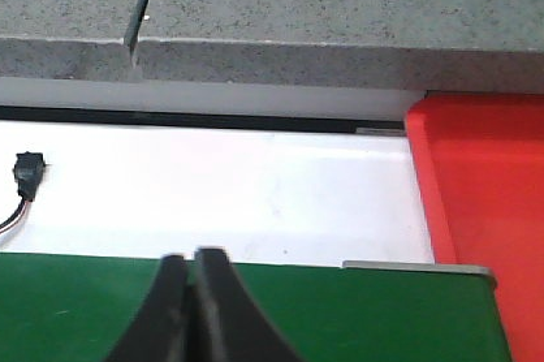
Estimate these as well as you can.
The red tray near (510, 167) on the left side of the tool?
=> No.
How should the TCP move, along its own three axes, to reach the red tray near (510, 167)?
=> 23.7 centimetres to the right, 12.7 centimetres down, 34.7 centimetres forward.
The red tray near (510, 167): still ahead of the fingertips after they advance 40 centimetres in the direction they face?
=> No.
